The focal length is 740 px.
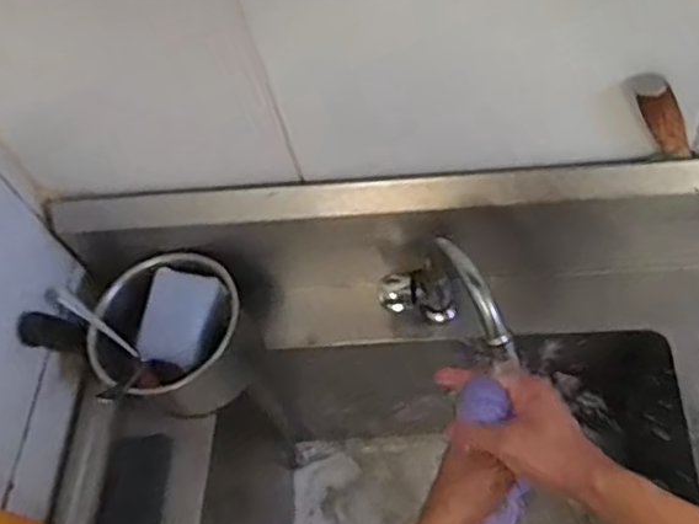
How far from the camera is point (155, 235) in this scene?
34.43 inches

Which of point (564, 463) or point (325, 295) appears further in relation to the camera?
point (325, 295)

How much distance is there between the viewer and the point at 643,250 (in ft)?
2.638

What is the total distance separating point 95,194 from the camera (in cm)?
81.3

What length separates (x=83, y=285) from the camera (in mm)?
895

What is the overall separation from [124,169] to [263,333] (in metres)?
0.244

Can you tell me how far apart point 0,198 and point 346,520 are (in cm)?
63.5

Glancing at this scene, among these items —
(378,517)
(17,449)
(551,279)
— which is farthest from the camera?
(378,517)

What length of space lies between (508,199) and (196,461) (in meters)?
0.439

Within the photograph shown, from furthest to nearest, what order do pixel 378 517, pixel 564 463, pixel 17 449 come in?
pixel 378 517, pixel 17 449, pixel 564 463

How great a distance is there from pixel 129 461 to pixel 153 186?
0.962 feet

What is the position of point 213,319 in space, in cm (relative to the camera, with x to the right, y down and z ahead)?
(-14.1, 6.0, 82.0)

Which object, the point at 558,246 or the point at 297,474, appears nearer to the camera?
the point at 558,246

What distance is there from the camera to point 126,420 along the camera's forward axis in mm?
854

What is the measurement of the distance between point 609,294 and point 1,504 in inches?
25.61

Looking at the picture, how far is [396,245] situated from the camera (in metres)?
0.820

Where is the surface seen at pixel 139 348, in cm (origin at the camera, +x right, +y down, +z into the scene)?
(-22.2, 9.2, 84.1)

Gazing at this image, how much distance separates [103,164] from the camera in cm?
80.1

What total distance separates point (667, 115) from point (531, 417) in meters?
0.299

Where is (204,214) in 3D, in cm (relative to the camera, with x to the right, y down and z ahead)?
(-15.2, -5.2, 82.0)

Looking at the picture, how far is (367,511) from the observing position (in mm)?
1089

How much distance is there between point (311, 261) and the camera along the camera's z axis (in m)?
0.895
